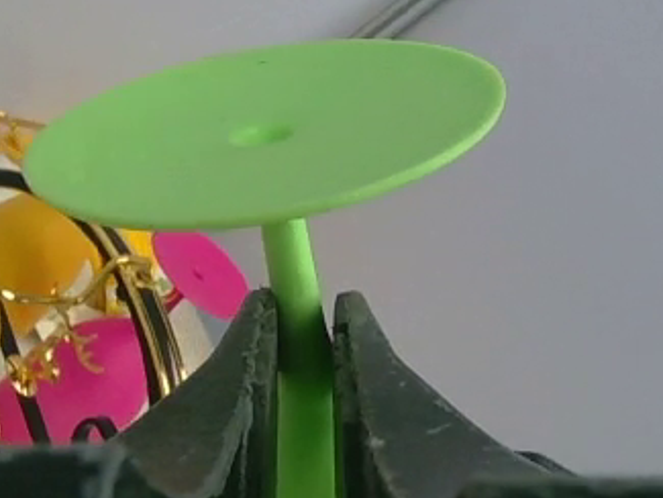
If I'm looking through this camera, how far away is the spot at (278, 399)?

12.6 cm

I'm checking: the spot at (325, 443) further than 22 cm from the camera? Return a boolean.

False

Please report the distance between the lens and the spot at (564, 27).

86.8 cm

Which one is less deep in the scene, the spot at (233, 182) or the spot at (566, 215)?

The spot at (233, 182)

Give me the depth of the spot at (380, 78).

13.2 cm

How far back from the lens is the spot at (241, 364)?

10.7 cm

